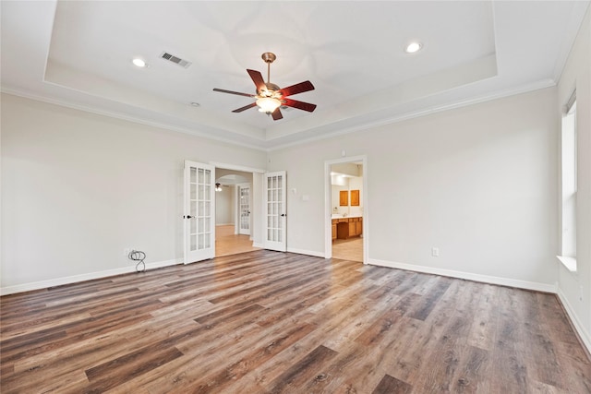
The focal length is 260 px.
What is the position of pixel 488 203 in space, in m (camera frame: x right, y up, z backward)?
(2.84, -0.10, -3.77)

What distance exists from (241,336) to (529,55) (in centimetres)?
422

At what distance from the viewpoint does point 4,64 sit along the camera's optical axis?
294cm

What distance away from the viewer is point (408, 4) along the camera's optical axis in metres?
2.41

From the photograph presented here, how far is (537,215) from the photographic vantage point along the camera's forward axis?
3424mm

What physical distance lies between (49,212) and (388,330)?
4799 mm

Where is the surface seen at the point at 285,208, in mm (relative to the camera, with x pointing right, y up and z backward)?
(-249, -285, -6555)

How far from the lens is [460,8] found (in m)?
2.47

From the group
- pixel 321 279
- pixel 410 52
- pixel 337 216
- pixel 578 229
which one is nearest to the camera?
pixel 578 229

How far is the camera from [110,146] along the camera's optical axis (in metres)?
4.34

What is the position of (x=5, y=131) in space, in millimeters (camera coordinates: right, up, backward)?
(-3944, 890, -3463)

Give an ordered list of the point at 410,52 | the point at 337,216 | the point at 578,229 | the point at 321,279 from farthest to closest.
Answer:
the point at 337,216, the point at 321,279, the point at 410,52, the point at 578,229

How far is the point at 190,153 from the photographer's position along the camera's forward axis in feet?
17.8

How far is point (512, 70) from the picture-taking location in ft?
10.3

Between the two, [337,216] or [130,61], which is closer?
[130,61]

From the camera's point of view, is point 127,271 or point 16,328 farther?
point 127,271

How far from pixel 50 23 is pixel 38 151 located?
2.19 meters

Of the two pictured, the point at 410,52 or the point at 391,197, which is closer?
the point at 410,52

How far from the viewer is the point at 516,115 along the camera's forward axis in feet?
11.8

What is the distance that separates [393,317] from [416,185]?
8.37 ft

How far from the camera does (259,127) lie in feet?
20.0

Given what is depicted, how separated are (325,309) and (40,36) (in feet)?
13.3

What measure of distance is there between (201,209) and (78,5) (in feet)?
12.2
